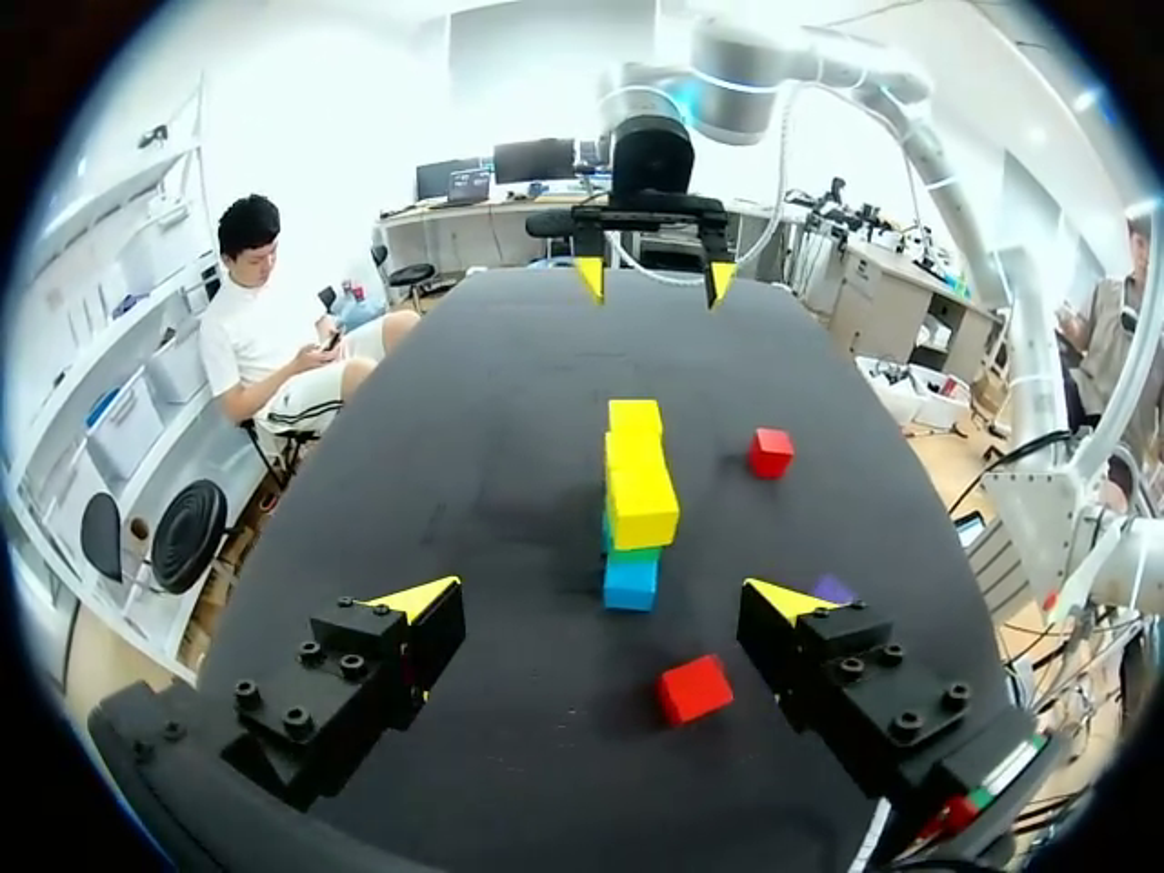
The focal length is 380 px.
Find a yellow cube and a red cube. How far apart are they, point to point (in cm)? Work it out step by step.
Yellow cube: pixel (641, 491), depth ~ 19.2 cm
Red cube: pixel (693, 690), depth ~ 16.7 cm
Offset across the image ~ 10.9 cm
Depth offset = 19.2 - 16.7 = 2.5 cm
Distance = sqrt(offset across the image**2 + depth offset**2) = sqrt(10.9**2 + 2.5**2) = 11.2 cm
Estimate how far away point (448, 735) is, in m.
0.163
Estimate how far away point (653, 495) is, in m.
0.190
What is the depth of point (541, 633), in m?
0.219
